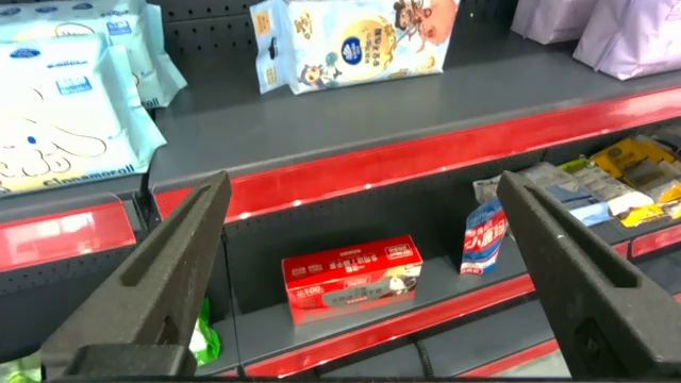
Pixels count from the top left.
3D distance between point (232,103) and the red box at pixel (351,279) - 34 cm
sensor-to-red box at pixel (351,279) distance - 59 cm
point (27,352) ↔ point (140,46) distance - 67 cm
